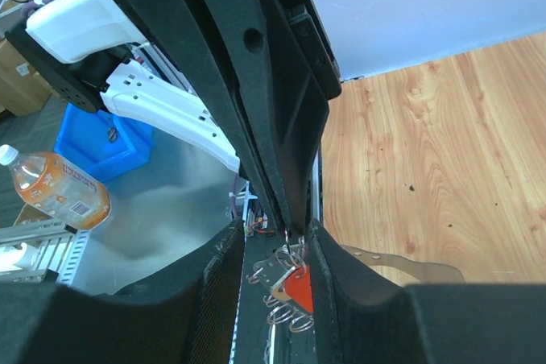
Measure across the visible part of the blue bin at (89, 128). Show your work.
Actual size ≈ 18.7 cm
Opposite edges: (58, 134), (149, 159)
Size in the image = √((149 - 58)² + (159 - 134)²) = 94 px
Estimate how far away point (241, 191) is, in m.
0.60
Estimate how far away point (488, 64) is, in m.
0.56
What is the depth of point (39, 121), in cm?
295.1
